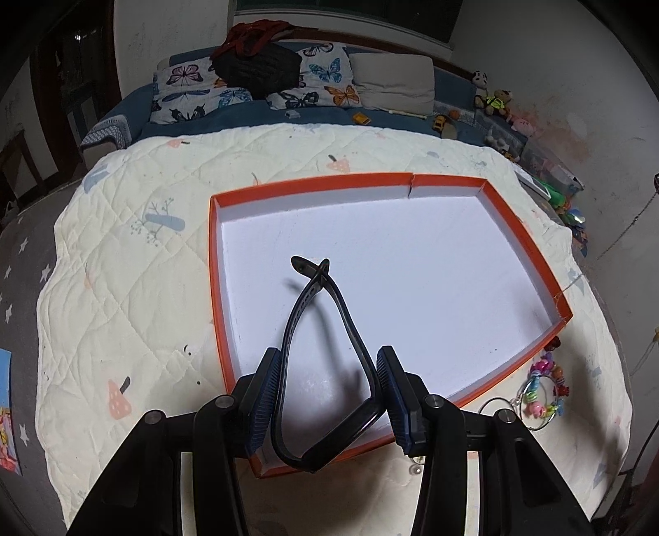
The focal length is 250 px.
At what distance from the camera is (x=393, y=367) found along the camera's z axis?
0.10 m

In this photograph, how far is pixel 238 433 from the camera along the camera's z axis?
66 millimetres

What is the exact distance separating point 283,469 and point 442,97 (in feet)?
8.38

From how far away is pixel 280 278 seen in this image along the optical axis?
205 millimetres

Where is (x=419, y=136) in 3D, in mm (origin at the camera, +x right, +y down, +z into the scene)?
(173, -284, 404)

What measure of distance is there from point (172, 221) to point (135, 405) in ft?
0.58

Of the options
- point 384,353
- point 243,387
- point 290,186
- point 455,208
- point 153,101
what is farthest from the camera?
point 153,101

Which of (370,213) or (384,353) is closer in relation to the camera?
(384,353)

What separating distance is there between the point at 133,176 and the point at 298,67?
1.59m

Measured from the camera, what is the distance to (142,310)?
0.559 feet

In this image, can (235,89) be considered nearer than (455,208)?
No

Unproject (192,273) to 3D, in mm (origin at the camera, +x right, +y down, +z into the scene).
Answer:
(-118, -9, 196)

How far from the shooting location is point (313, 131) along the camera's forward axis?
0.34 m

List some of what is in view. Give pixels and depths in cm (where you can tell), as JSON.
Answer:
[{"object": "thin wire ring", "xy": [494, 406]}, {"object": "black strap-like band", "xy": [317, 330]}, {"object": "quilt", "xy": [123, 289], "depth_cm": 17.4}, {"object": "colourful bead bracelet", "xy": [543, 392]}]

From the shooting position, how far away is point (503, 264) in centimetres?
25.0

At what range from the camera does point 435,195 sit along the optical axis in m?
0.28

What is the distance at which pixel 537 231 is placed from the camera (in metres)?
0.32

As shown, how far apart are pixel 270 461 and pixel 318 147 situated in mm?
354
